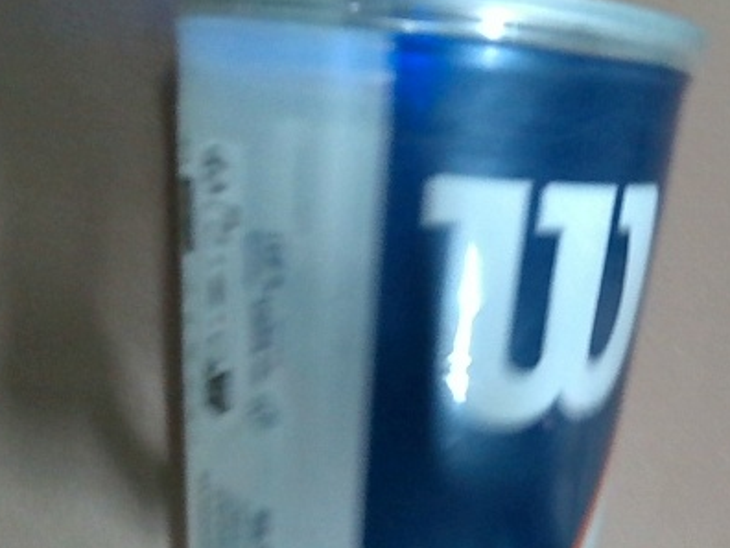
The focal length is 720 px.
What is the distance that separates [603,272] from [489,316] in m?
0.03

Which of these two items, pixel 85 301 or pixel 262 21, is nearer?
pixel 262 21

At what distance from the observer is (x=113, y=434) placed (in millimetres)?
162

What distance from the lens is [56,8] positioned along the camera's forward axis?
0.456 feet

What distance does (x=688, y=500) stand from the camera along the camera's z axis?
190 mm

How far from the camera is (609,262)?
11.8 centimetres

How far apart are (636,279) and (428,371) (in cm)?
5.1

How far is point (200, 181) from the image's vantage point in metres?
0.11

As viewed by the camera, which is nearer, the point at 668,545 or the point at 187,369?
the point at 187,369

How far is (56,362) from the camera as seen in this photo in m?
0.16

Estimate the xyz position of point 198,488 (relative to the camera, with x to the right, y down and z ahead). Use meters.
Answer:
(-0.029, 0.037, 0.125)

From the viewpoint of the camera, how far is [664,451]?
0.18 meters

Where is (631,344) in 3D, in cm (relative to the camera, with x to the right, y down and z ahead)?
(5.5, 1.5, 14.3)

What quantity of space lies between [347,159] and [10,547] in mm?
130

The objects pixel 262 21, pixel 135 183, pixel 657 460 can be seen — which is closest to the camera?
pixel 262 21

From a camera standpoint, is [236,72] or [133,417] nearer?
[236,72]

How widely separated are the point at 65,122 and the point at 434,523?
10.1 cm

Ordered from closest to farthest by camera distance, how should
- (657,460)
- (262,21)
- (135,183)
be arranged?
1. (262,21)
2. (135,183)
3. (657,460)

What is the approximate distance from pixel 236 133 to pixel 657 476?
14.9cm

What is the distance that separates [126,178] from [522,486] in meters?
0.10

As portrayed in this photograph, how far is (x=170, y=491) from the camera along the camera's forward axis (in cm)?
16.7

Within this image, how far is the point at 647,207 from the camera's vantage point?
0.13 meters

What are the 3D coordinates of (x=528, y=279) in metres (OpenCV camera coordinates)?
(0.025, 0.001, 0.106)
